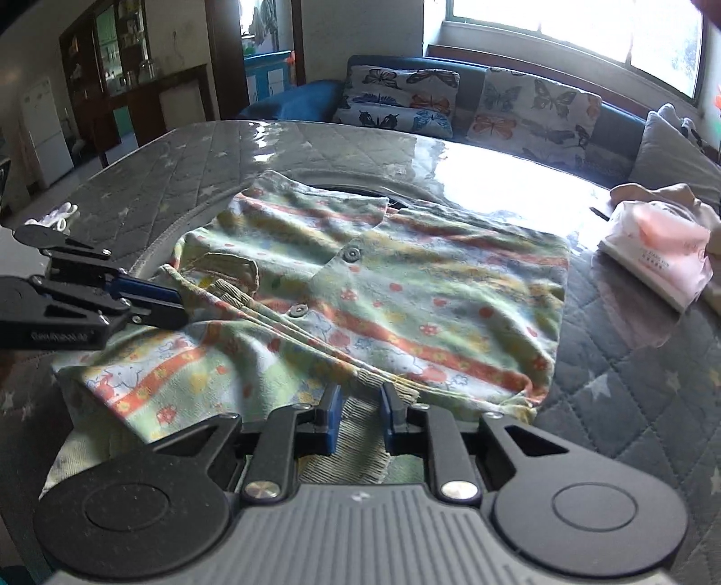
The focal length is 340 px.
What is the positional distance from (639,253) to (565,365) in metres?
0.170

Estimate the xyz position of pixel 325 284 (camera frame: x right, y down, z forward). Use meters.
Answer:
(-0.025, -0.020, 0.241)

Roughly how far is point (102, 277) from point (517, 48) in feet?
8.426

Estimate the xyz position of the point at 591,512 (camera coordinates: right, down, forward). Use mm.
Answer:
(42, 37, 42)

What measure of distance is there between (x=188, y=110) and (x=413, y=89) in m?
2.050

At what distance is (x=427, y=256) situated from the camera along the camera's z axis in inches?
10.61

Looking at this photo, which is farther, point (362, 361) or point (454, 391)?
point (362, 361)

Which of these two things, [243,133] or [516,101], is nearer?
[243,133]

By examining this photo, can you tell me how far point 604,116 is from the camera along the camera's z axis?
3.767 ft

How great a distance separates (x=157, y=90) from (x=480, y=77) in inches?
91.59

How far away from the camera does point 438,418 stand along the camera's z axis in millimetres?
88

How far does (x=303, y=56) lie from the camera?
5.601 feet

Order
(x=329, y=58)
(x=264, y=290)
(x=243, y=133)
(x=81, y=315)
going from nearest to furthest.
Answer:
(x=81, y=315), (x=264, y=290), (x=243, y=133), (x=329, y=58)

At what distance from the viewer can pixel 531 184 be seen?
0.380 metres

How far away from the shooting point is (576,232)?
304 millimetres

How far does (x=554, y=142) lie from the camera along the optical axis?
1281 mm

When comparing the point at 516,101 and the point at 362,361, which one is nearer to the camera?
the point at 362,361

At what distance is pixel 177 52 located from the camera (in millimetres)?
1870

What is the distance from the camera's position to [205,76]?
6.531 feet

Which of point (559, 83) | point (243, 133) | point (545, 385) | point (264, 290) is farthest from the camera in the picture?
point (559, 83)

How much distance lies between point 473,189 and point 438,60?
1.650 m

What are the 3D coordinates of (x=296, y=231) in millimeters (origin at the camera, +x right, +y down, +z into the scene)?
(-58, -71, 292)

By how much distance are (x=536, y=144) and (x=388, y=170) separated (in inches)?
54.84
